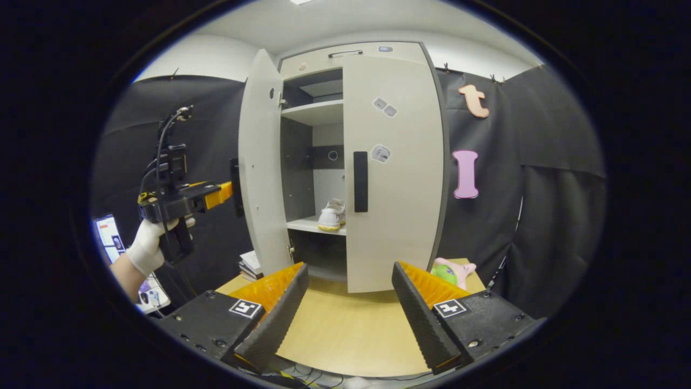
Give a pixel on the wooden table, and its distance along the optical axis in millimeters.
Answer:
(345, 329), 401 millimeters

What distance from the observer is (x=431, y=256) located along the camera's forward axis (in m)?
0.467

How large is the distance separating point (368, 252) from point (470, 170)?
818 mm

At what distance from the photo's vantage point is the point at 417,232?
0.443 meters

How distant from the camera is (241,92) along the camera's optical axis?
854mm

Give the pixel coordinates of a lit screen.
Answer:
(110, 237)

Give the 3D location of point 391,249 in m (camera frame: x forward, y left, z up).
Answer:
(0.461, -0.125, -0.162)

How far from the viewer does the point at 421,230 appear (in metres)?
0.440

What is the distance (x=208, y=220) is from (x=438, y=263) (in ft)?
4.587

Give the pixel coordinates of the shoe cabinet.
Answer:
(324, 59)

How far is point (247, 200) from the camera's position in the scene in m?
0.374

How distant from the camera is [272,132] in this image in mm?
456

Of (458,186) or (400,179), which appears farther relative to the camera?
(458,186)

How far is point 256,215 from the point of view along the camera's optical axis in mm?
407

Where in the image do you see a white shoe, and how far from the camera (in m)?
[332,215], 0.526 m

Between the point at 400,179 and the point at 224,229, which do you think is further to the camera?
the point at 224,229

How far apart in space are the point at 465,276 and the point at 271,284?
2.825 feet

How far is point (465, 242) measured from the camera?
2.908 ft

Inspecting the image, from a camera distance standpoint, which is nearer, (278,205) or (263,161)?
(263,161)

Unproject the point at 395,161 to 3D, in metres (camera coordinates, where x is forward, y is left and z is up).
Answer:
(0.401, -0.117, 0.104)

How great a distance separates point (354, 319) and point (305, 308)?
0.183m
